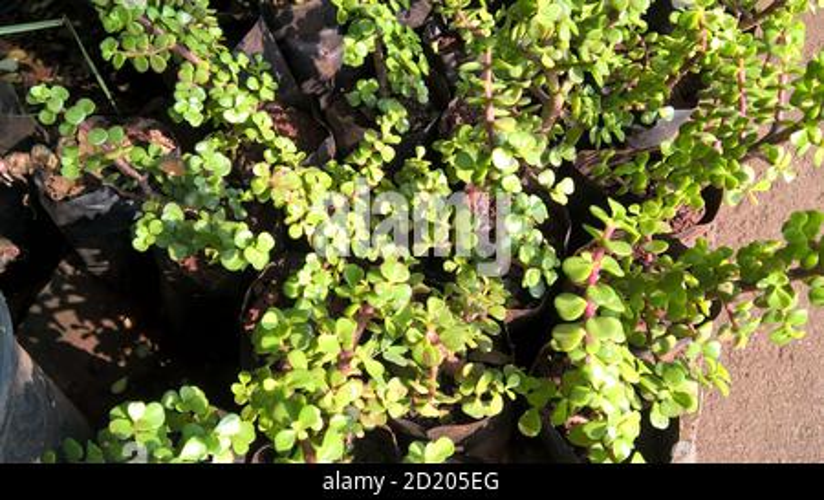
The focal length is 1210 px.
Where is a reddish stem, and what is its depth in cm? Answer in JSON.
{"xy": [597, 271], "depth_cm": 75.7}
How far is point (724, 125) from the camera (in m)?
0.86
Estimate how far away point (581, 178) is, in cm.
102.2
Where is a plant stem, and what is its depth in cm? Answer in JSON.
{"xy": [487, 96], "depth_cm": 84.2}
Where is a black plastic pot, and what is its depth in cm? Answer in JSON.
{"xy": [466, 436], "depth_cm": 90.4}
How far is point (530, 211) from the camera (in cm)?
86.5
